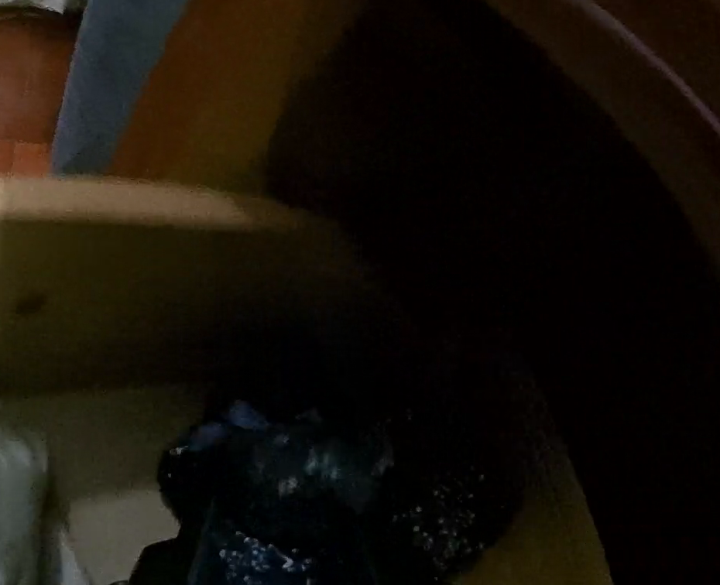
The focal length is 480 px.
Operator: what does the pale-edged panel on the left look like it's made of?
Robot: Wood or a wood-like board
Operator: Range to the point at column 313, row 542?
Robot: 9.4 cm, roughly.
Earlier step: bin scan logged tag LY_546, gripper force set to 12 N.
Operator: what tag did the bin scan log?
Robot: LY_546
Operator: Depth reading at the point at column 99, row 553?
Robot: That's 8.5 cm.
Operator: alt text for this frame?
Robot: A dim, blurry view of a dark bundle with shiny specks beside a curved dark shape.
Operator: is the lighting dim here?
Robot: Yes, very dim
